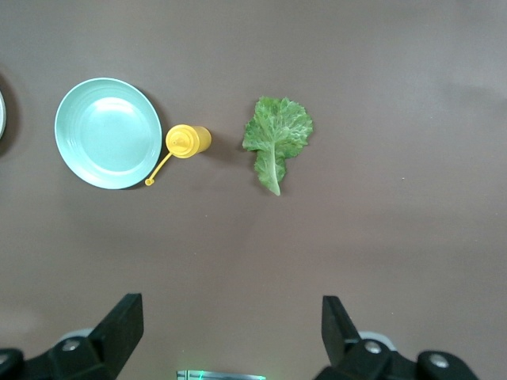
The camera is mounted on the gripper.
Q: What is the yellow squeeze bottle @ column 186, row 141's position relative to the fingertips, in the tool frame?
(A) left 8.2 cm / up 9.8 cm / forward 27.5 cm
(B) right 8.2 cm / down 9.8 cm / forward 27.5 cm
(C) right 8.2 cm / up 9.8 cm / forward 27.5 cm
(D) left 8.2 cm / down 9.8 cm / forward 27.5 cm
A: (A) left 8.2 cm / up 9.8 cm / forward 27.5 cm
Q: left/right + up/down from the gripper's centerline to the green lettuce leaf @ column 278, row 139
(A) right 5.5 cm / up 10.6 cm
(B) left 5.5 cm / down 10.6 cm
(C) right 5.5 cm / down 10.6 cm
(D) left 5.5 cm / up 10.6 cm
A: (A) right 5.5 cm / up 10.6 cm
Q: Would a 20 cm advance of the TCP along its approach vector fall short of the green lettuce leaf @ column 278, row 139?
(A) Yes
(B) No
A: (A) Yes
